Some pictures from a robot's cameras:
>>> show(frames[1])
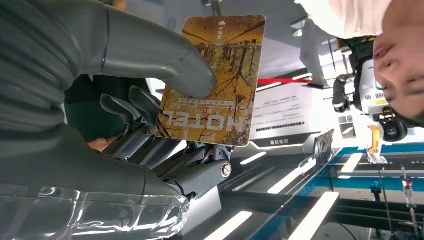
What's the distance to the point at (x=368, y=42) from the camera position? 1.54 m
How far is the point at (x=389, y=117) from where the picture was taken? 1.49 m
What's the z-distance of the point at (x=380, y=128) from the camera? 1.47 m
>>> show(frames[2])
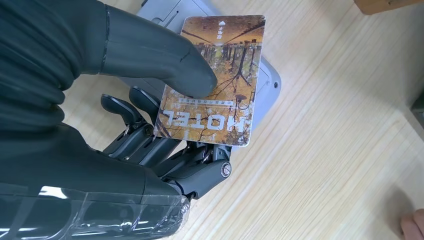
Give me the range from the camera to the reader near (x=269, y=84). 0.19 m
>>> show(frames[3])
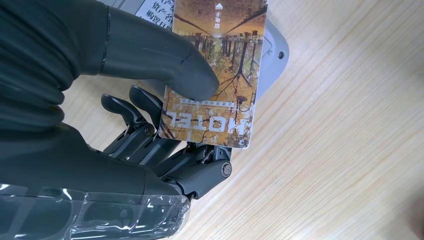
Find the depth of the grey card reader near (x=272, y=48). 0.15 m
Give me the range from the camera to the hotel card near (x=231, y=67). 0.13 m
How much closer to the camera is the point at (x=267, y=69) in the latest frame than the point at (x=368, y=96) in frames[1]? 1.35 m
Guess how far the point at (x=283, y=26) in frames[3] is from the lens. 0.17 m
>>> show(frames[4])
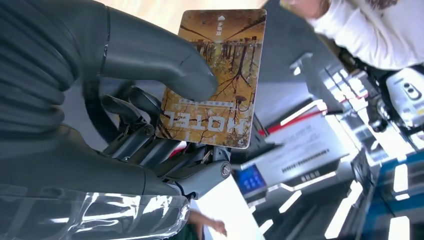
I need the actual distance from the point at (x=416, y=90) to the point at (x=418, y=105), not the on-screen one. 0.10 m
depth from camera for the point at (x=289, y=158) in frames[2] 0.24 m
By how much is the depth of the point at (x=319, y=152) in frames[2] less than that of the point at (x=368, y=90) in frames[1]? 1.26 m
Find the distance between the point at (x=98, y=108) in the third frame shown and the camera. 0.18 m
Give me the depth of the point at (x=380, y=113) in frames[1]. 1.51 m
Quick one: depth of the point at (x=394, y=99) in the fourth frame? 1.51 m
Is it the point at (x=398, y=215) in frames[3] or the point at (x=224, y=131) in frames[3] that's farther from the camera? The point at (x=398, y=215) in frames[3]
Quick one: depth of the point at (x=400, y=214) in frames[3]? 0.24 m
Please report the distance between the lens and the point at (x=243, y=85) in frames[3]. 0.13 m
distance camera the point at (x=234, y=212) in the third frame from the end 0.23 m
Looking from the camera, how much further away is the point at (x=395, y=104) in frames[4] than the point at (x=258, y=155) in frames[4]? 0.33 m
